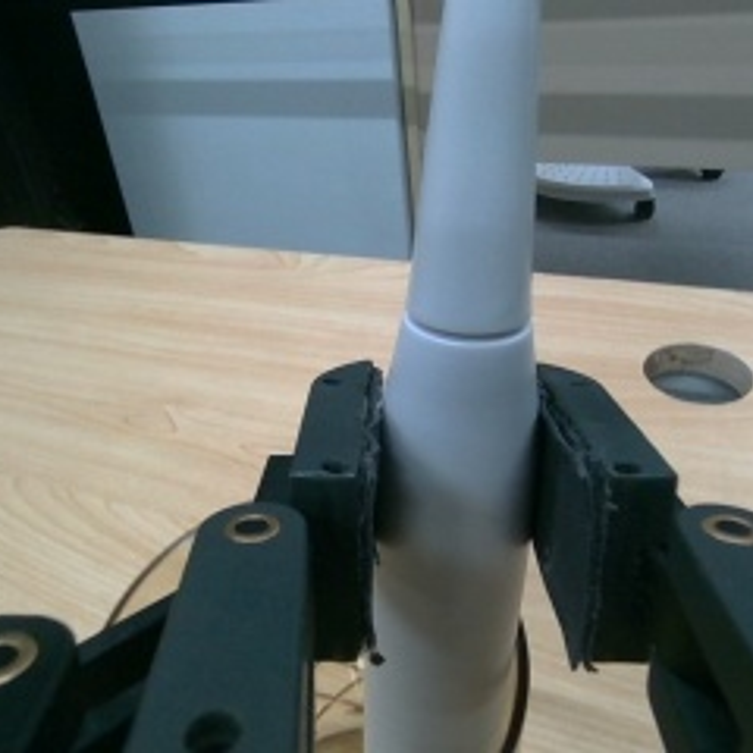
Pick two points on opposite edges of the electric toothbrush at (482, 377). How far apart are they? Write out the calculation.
Actual size: about 1.9 cm
Edges: (388, 372), (535, 380)
Size in the image = sqrt((535 - 388)^2 + (380 - 372)^2) = 147 px
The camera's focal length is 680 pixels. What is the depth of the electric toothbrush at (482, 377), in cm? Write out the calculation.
Distance = focal length * actual size / size in the image = 680 * 1.9 / 147 = 8.8 cm
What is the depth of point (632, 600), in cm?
7.5
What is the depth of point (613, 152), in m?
1.26
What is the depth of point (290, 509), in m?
0.07
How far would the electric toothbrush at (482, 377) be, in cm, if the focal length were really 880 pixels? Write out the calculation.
Distance = focal length * actual size / size in the image = 880 * 1.9 / 147 = 11.4 cm
